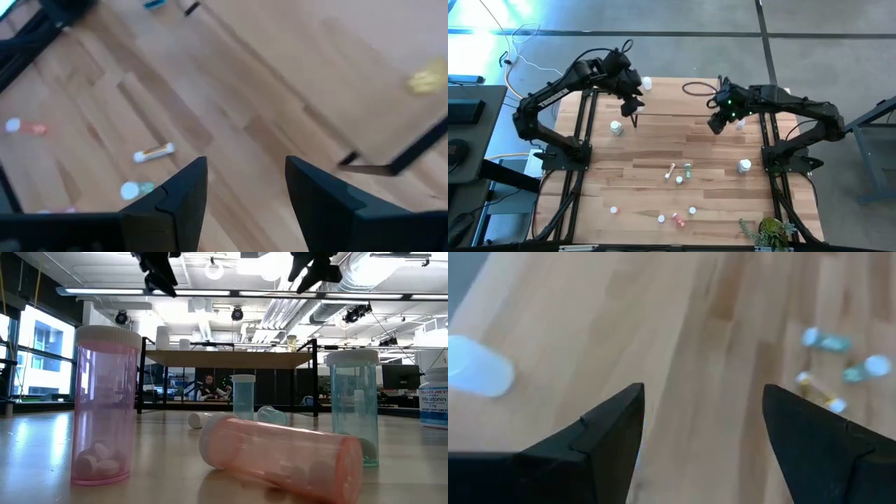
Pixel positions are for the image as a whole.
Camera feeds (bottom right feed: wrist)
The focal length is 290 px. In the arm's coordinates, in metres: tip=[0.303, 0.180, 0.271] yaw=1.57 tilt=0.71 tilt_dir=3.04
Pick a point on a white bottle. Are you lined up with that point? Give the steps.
White bottle: pixel (467, 366)
Going straight down, the gripper lands at: (672, 437)
Gap right in the image ≈ -0.142 m
Gap up in the image ≈ 0.031 m
Image right, in the arm's axes = (cos(yaw), sin(yaw)) = (cos(1.57), sin(1.57)) = (0.001, 1.000)
Image up, in the arm's axes = (-sin(yaw), cos(yaw)) = (-1.000, 0.001)
Move = gap right × image right + gap up × image up = -0.142 × (0.001, 1.000) + 0.031 × (-1.000, 0.001) = (-0.031, -0.142) m
New position = tip + move = (0.303, 0.180) + (-0.031, -0.142) = (0.272, 0.038) m
Length of the move = √((-0.031)² + (-0.142)²) = 0.145 m
Lined up (within 0.02 m)? 0.145 ≥ 0.02, so no
